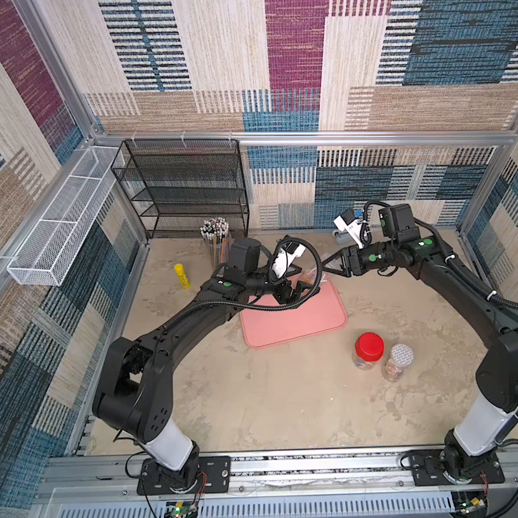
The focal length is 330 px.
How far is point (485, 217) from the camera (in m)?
1.147
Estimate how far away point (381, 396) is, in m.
0.862
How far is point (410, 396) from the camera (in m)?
0.863
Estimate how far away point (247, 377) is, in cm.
89.2
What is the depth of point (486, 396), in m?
0.521
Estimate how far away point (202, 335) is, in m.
0.570
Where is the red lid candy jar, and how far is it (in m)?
(370, 346), 0.851 m
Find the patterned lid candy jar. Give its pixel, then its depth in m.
(402, 355), 0.805 m
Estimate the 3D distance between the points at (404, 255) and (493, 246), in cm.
66.2
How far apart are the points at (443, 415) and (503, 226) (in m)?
0.610
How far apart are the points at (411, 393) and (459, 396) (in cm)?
12.3
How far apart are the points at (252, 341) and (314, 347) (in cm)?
17.6
